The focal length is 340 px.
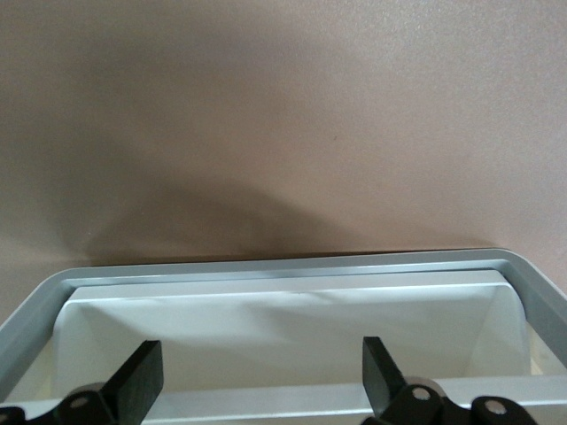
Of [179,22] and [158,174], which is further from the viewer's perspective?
[158,174]

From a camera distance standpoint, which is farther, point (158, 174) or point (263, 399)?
point (158, 174)

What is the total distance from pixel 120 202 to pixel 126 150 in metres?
0.032

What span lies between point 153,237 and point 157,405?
0.095 metres

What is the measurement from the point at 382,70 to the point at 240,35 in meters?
0.064

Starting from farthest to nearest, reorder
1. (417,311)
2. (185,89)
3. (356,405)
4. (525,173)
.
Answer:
(417,311), (525,173), (185,89), (356,405)

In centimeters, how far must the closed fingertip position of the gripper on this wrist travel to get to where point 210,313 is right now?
5.1

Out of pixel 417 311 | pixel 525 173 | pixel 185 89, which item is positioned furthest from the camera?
pixel 417 311

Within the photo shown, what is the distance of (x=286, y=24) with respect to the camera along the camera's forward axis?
14.4 cm

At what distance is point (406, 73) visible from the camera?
0.504 ft

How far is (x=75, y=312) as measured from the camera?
19.7 cm

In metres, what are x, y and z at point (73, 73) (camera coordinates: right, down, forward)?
(-0.097, -0.065, 0.154)

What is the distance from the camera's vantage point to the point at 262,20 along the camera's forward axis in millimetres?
143

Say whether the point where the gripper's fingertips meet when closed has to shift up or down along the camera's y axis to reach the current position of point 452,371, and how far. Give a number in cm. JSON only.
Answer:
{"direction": "down", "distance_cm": 4.2}

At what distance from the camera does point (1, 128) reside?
0.168 meters

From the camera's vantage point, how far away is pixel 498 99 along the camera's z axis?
15.9 cm

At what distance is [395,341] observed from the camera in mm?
214

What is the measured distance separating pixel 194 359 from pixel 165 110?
6.10 inches

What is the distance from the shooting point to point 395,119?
165 mm

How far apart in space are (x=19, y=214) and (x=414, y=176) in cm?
22.2

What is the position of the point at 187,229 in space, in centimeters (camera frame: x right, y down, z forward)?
(-5.8, 0.8, 20.0)

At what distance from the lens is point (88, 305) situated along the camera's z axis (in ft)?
0.653

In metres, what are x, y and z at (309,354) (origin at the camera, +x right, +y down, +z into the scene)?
(0.015, 0.089, 0.219)

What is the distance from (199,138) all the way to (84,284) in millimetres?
114

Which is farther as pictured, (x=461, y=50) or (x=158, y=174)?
(x=158, y=174)

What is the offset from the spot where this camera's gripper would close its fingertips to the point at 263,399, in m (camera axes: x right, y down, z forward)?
(0.001, 0.013, -0.025)

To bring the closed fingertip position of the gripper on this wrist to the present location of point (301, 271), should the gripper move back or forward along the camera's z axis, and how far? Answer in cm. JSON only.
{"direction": "forward", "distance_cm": 3.2}
